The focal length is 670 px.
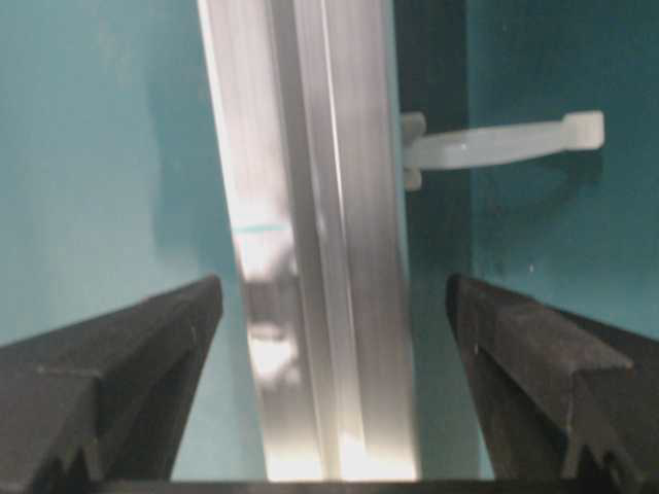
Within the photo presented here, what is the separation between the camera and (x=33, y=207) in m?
0.172

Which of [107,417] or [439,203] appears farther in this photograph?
[439,203]

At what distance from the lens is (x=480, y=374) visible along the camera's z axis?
13.1 centimetres

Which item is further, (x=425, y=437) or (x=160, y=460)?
(x=425, y=437)

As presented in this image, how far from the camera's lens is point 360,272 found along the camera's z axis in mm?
122

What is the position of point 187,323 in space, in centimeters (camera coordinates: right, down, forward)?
(-2.7, 1.3, 13.0)

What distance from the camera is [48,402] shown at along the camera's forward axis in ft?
0.270

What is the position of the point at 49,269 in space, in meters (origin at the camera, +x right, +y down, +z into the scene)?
(-0.073, 0.003, 0.178)

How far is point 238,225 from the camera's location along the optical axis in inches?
4.69

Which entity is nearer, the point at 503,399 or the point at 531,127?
the point at 503,399

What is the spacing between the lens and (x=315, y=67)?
11.3 cm

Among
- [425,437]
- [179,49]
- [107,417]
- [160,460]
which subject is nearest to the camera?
[107,417]

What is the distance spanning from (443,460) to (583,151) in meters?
0.096

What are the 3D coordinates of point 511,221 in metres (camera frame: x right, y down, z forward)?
(0.047, -0.009, 0.170)

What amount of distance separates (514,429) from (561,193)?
0.071 metres

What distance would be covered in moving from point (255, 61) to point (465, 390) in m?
0.116

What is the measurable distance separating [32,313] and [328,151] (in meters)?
0.109

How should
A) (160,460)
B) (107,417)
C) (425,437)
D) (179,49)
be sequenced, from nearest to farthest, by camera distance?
(107,417)
(160,460)
(179,49)
(425,437)

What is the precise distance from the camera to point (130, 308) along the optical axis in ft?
0.404

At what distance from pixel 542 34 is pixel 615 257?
60 mm

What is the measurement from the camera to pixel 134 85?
0.528 ft

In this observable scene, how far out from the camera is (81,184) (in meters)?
0.170
